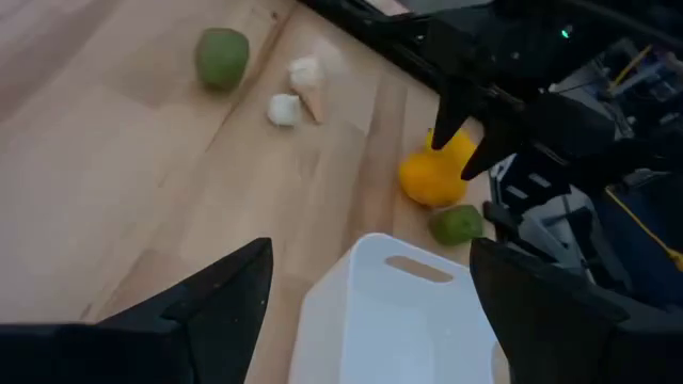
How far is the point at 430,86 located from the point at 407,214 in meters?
0.245

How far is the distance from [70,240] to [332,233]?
0.181 m

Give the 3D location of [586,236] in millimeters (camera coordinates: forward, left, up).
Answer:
(2034, -1441, -243)

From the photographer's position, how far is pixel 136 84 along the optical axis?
0.274 m

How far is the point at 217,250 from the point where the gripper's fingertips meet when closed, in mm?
169

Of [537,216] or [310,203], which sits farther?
[537,216]

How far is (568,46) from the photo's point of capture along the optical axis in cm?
44.1

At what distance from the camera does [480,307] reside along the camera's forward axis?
25.5 cm

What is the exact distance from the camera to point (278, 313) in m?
0.244

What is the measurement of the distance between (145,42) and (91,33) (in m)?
0.038

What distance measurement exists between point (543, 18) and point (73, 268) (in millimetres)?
343

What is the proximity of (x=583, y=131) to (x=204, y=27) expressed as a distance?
1.119ft

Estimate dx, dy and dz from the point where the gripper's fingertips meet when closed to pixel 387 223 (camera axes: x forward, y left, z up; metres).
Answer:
(0.230, -0.033, -0.008)

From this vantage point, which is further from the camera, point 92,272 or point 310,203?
point 310,203

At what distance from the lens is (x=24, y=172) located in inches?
8.18

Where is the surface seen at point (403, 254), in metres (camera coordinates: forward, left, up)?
(0.235, -0.041, -0.040)

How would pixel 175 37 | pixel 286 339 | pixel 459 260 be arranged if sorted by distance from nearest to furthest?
pixel 286 339
pixel 175 37
pixel 459 260

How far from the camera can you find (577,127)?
223mm

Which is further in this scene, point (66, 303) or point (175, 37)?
point (175, 37)

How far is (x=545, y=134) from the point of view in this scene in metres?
0.234

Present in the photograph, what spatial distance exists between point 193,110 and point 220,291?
10.11 inches

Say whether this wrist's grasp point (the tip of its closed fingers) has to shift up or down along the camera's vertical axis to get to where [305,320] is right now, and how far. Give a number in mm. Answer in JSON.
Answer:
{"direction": "down", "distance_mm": 67}

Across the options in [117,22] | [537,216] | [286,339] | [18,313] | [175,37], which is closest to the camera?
[18,313]

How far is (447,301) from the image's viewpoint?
271mm

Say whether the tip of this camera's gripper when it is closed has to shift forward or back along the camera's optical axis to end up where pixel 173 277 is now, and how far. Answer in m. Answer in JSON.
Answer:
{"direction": "forward", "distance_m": 0.112}

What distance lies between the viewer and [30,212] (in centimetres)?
20.0

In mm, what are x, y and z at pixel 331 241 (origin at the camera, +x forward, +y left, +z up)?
(296, 11, -39)
